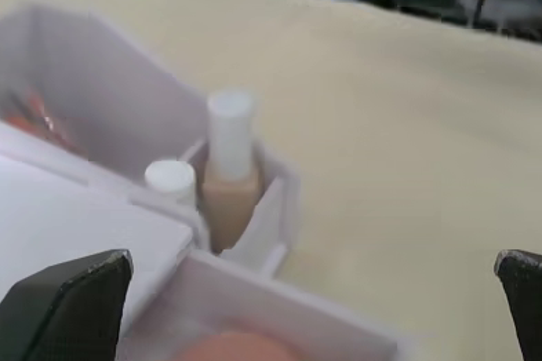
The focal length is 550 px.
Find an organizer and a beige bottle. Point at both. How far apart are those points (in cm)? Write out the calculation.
Organizer: at (36, 37), depth ≈ 33.2 cm
Beige bottle: at (232, 178), depth ≈ 30.1 cm
Gap in the image plane ≈ 15.2 cm
Depth gap = 33.2 - 30.1 = 3.1 cm
Total distance = sqrt(gap in the image plane^2 + depth gap^2) = sqrt(15.2^2 + 3.1^2) = 15.5 cm
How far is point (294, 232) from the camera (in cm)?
38.4
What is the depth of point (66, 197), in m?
0.222
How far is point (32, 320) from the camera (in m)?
0.069
